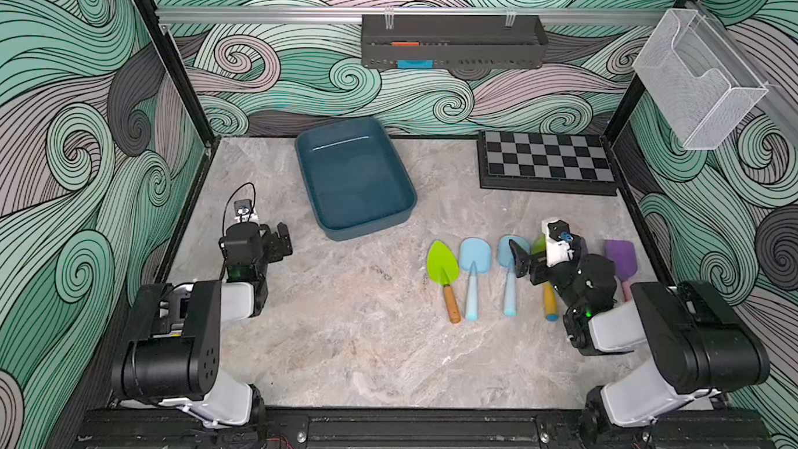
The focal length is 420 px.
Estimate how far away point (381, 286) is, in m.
0.94
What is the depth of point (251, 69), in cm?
110.9
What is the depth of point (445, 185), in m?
1.13
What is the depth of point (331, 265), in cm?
97.6
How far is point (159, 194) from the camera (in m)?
1.03
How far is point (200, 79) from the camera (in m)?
1.14
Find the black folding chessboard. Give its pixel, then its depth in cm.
(538, 162), 112.5 cm
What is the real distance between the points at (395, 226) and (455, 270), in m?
0.18
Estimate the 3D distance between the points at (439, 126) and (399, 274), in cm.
48.5
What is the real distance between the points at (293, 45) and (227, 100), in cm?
27.8
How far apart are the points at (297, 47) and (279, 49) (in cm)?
4.8
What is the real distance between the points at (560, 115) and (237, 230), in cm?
94.4
